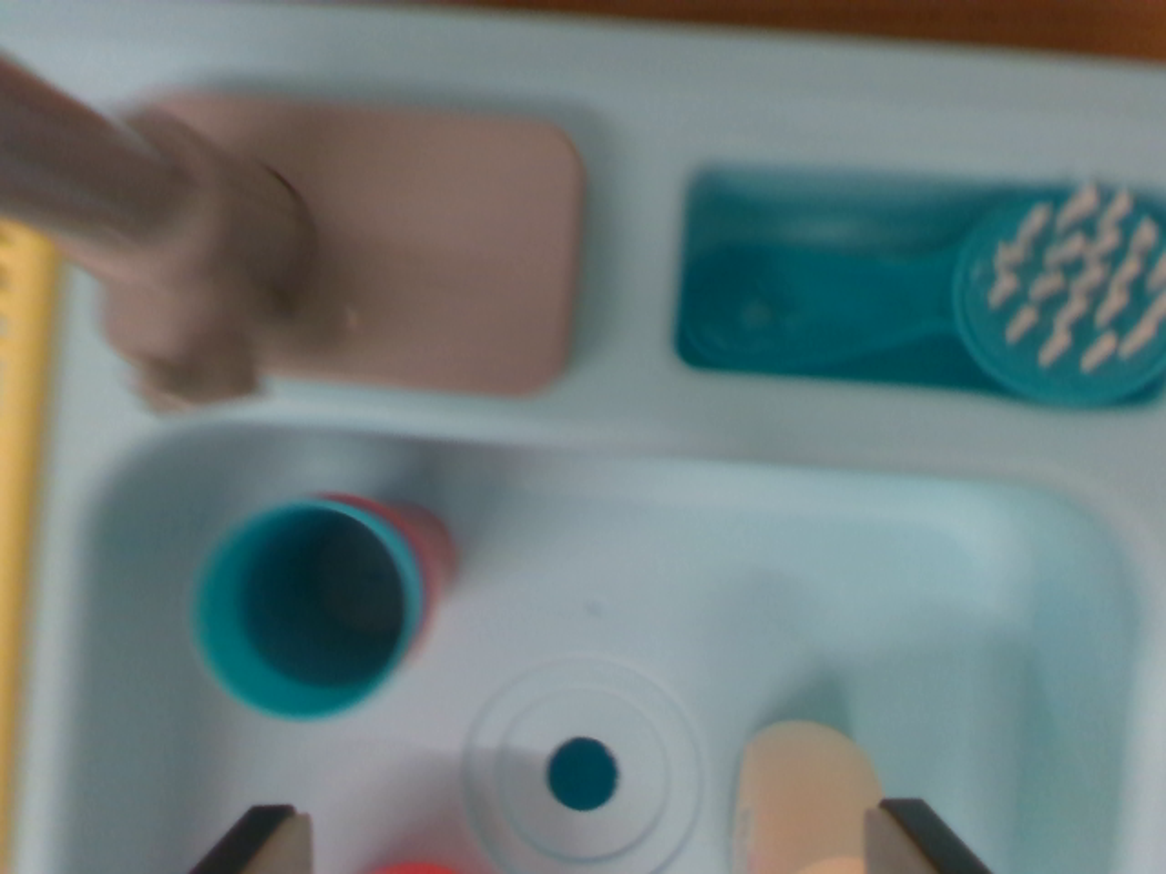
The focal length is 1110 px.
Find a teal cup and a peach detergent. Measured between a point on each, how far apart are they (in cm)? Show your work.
Teal cup: pixel (301, 610), depth: about 24.6 cm
Peach detergent: pixel (806, 792), depth: about 22.8 cm
Offset in the image plane: about 11.3 cm
Depth offset = 24.6 - 22.8 = 1.8 cm
Straight-line distance = sqrt(offset in the image plane^2 + depth offset^2) = sqrt(11.3^2 + 1.8^2) = 11.4 cm
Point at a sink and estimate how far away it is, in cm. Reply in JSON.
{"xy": [1021, 583], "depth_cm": 25.7}
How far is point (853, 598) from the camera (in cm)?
27.1
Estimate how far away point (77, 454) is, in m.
0.211
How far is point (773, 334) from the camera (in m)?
0.240
